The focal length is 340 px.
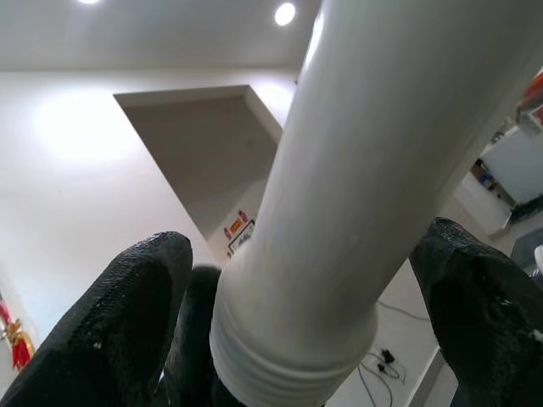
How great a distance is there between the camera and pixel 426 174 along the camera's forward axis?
0.059 m

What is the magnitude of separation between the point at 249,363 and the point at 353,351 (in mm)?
24

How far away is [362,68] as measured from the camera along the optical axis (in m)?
0.054

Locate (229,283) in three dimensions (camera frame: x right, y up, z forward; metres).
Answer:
(-0.010, -0.019, 0.082)

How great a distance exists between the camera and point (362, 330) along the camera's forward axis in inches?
3.17

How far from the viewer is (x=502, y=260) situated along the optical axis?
0.228 ft

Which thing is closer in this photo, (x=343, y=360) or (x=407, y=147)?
(x=407, y=147)

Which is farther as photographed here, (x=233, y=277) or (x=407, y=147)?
(x=233, y=277)

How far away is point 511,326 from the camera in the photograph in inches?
2.37

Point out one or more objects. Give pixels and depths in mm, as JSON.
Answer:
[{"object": "leg", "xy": [382, 153], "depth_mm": 56}]

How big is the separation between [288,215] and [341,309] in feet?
0.081

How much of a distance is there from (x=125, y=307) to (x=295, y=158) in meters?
0.042

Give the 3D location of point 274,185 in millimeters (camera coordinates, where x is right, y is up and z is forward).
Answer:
(1, 3, 68)

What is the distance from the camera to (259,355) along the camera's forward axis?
0.076 metres

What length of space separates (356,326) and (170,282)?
4.4 centimetres

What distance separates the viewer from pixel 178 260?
0.266 feet

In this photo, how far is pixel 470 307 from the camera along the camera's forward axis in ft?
0.226
